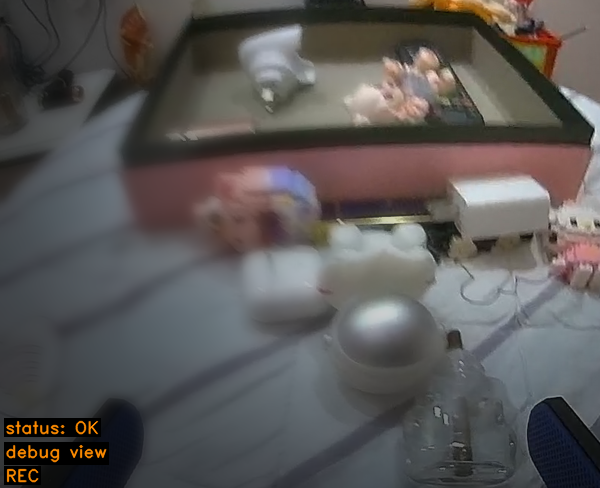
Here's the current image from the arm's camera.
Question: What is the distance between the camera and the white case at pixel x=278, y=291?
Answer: 0.215 m.

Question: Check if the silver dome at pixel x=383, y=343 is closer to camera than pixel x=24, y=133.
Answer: Yep.

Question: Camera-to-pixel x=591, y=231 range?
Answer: 0.224 m.

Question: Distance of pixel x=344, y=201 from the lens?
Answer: 0.266 m.

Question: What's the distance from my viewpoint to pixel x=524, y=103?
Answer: 0.320 m.

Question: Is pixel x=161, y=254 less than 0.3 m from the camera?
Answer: Yep.

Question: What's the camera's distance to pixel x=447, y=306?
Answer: 0.223 m.

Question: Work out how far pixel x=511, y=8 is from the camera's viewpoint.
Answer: 1.051 m.

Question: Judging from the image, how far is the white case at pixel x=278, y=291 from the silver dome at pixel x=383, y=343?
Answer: 0.061 m.

